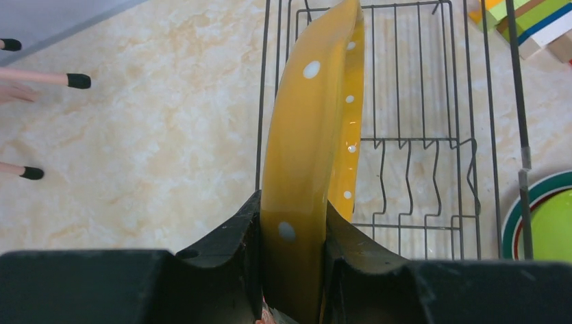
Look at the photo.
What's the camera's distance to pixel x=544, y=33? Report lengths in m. 0.358 metres
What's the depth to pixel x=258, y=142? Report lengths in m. 0.428 metres
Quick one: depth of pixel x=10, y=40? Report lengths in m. 0.484 metres
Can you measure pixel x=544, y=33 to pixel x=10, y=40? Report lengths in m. 0.779 metres
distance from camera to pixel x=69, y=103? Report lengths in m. 0.496 metres
